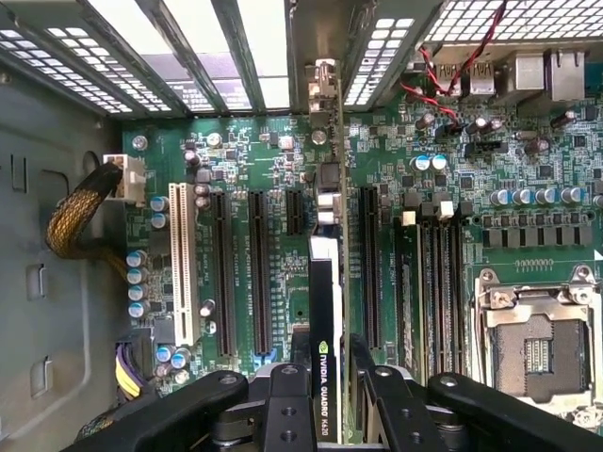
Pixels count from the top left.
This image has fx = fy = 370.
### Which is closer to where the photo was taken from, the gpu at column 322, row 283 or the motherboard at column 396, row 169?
The gpu

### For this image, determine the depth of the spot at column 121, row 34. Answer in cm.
11.9 cm

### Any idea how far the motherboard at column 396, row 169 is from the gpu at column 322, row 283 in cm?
9.2 cm

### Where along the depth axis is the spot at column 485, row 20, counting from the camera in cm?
15.0 cm

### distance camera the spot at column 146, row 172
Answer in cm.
20.3 cm

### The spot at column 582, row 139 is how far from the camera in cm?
20.8 cm

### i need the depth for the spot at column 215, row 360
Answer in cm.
20.8 cm

